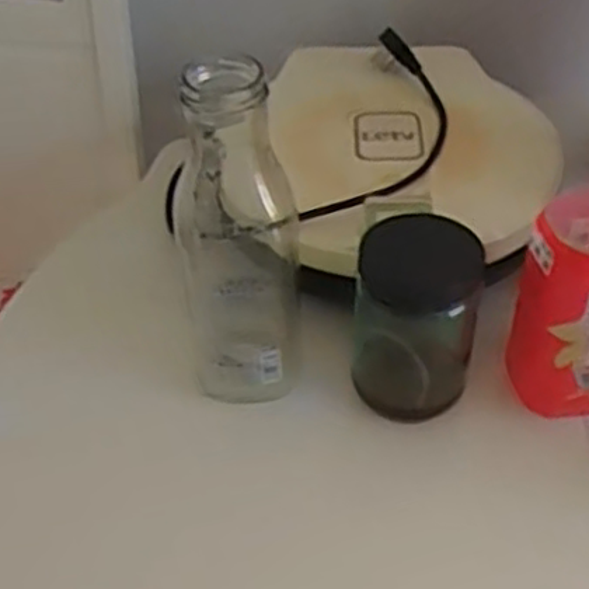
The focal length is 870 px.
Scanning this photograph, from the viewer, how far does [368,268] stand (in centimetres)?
59.0

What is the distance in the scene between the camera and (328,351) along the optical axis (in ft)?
2.192

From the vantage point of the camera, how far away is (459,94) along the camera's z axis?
2.656 ft

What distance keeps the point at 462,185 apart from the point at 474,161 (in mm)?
24

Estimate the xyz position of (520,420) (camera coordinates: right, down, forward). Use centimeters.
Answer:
(16.9, 9.4, 64.7)

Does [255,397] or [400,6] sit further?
[400,6]

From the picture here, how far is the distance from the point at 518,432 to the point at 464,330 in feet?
0.321

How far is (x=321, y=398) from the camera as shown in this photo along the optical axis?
0.672 meters

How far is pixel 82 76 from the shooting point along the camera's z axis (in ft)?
3.218

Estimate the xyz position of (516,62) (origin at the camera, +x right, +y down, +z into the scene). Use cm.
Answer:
(29.3, -30.5, 115.8)

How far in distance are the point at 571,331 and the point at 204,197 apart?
0.268 meters

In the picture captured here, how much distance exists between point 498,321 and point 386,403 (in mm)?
120

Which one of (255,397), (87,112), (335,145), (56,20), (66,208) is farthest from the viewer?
(66,208)

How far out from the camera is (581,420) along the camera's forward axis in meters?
0.638

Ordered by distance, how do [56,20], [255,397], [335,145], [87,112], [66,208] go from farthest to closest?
[66,208], [87,112], [56,20], [335,145], [255,397]

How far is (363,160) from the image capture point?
0.750 m

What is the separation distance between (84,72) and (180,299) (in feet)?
1.316

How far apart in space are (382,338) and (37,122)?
0.605 m

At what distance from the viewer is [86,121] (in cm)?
105.0

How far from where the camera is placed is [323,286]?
2.218 ft

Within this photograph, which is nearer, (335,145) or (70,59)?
(335,145)

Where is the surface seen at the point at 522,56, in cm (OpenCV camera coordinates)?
(29.8, -31.0, 115.0)

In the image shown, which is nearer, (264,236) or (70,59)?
(264,236)
